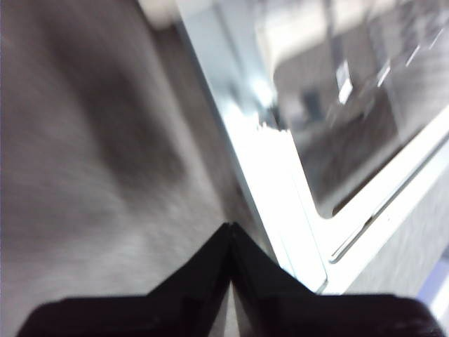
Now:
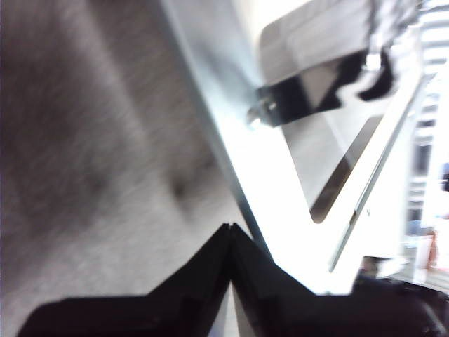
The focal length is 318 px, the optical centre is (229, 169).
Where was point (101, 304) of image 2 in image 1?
on the gripper
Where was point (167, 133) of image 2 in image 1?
hidden
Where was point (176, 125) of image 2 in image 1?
hidden
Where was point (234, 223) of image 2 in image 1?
on the gripper
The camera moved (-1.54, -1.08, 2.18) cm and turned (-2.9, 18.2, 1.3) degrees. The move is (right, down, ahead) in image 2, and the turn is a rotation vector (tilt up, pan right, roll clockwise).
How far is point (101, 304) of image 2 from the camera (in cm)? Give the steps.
Match in image 1: it moves with the camera, so can't triangulate
Estimated depth: about 5.6 cm
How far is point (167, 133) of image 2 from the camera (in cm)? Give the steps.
Match in image 1: hidden, so can't triangulate
Estimated depth: about 15.0 cm
